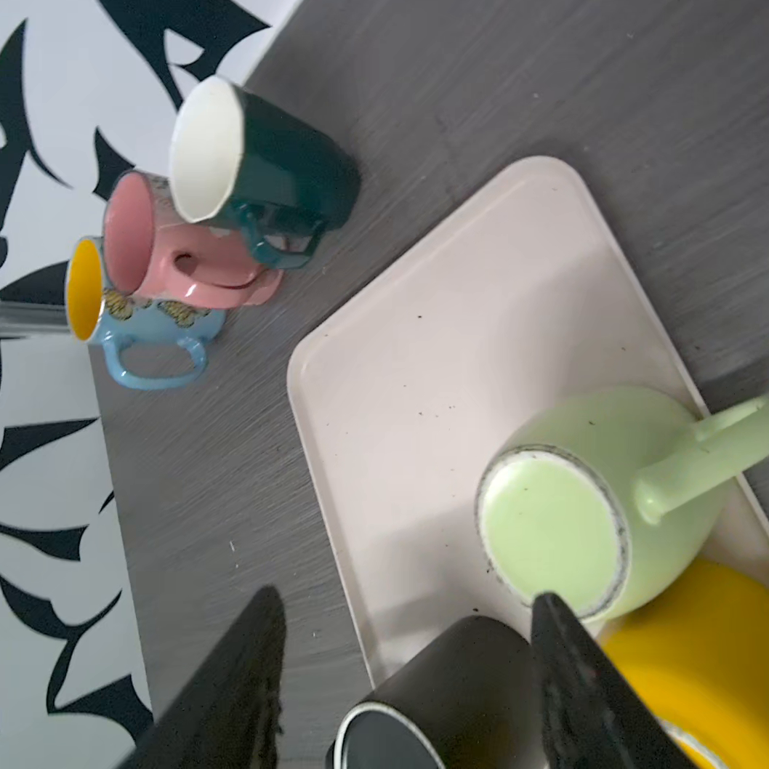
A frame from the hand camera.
Gripper aimed at the light green mug @ (557, 532), within 34 mm? Yes or no?
no
What direction, left or right, puts the gripper in line with the beige tray @ (458, 351)?
right
Along the line the hand is pointing, how far ahead of the fingertips does the beige tray @ (458, 351) lie, in millimetres?
217 mm
100 mm forward along the gripper axis — would that still leave it short of the light green mug @ (557, 532)? Yes or no?
no
